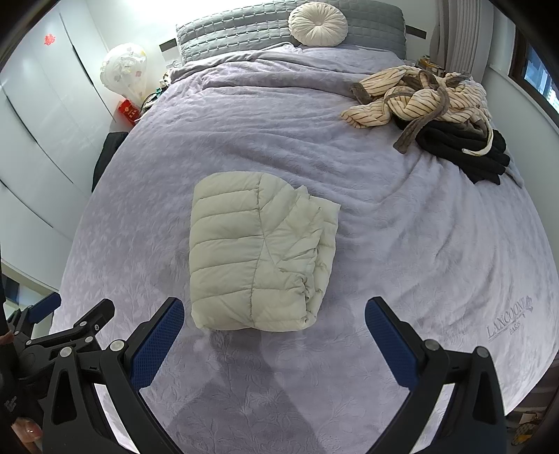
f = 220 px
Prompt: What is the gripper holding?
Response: Nothing

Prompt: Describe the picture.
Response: Two black robot grippers with blue-tipped fingers reach over a bed with grayish-lavender bedding, where a folded cream quilted garment lies in the middle and more clothes are piled near the headboard.

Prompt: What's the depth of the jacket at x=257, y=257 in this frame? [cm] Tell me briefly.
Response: Somewhere near 30.1 centimeters.

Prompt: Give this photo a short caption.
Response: Robot grippers above a folded garment on a bed

